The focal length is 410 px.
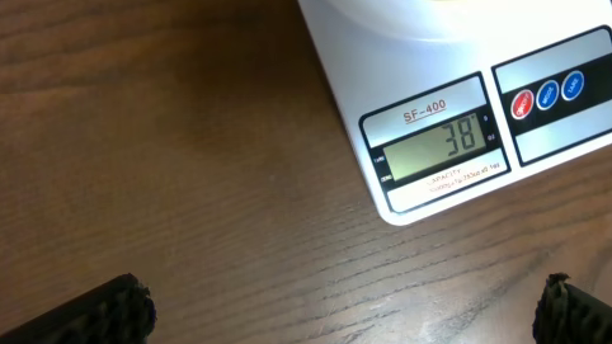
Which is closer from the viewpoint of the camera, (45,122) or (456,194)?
(456,194)

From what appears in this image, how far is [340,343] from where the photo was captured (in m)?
0.23

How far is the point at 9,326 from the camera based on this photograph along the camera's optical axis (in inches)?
9.51

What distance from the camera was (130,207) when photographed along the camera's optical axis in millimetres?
235

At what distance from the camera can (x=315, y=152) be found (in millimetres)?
229

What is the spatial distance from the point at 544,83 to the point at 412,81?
0.07m

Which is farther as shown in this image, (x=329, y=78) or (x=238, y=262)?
(x=238, y=262)

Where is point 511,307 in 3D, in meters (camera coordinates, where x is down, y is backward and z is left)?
(0.078, -0.227, -0.118)

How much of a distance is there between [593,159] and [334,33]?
16.4 cm

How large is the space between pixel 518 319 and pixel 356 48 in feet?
0.58

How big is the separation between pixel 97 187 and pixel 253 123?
0.09 m

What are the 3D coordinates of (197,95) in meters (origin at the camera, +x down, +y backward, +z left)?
(-0.042, -0.230, 0.058)

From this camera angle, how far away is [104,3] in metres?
0.23

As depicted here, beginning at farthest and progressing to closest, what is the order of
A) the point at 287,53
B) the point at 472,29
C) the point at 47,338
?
1. the point at 287,53
2. the point at 472,29
3. the point at 47,338

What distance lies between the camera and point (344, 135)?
227 millimetres

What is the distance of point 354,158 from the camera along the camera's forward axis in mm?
228

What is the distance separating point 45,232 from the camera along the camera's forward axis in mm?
238

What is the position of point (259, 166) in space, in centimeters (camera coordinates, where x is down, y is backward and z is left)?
(-0.3, -23.1, 2.5)

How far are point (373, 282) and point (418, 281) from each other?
2.5 centimetres

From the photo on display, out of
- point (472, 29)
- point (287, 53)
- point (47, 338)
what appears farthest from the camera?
point (287, 53)

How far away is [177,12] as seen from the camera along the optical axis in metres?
0.23

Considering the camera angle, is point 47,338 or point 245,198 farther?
point 245,198

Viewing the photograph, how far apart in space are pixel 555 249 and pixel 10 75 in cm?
31.6
